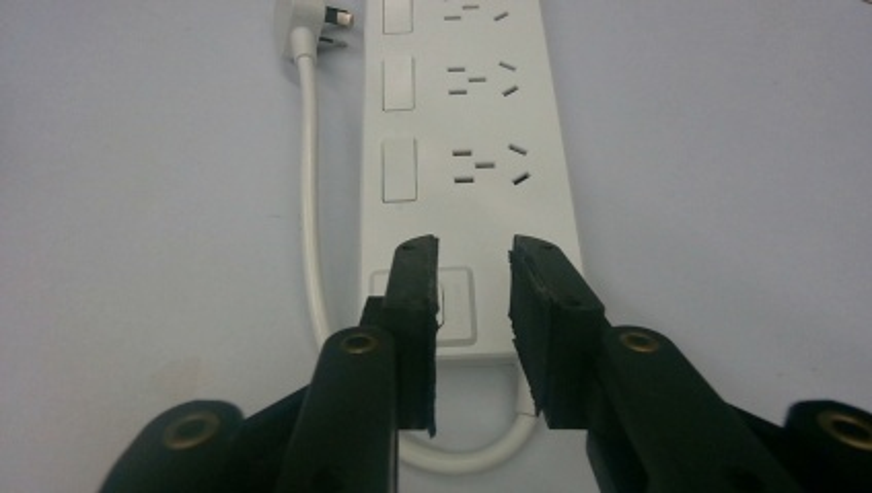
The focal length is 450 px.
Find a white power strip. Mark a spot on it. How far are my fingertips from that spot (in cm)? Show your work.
Where the fingertips would meet: pixel (470, 272), depth ≈ 11.2 cm
White power strip: pixel (463, 161), depth ≈ 18.4 cm
Forward = object depth - fingertip depth = 18.4 - 11.2 = 7.2 cm
Right of the fingertips ≈ 0.3 cm
Down from the fingertips ≈ -4.1 cm
Distance = √(forward² + right² + down²) = √(7.2² + 0.3² + (-4.1)²) = 8.3 cm
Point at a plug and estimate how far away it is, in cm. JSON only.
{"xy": [293, 31], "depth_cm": 21.6}
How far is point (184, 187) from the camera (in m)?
0.214
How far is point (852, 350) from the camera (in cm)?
17.6
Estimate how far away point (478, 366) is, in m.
0.179
